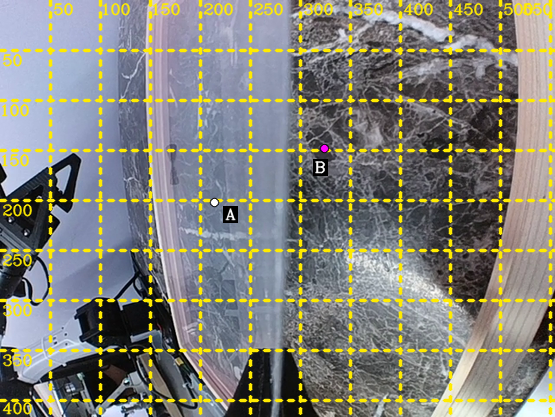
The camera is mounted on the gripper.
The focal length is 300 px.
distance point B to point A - 4.8 in
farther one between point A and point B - point A
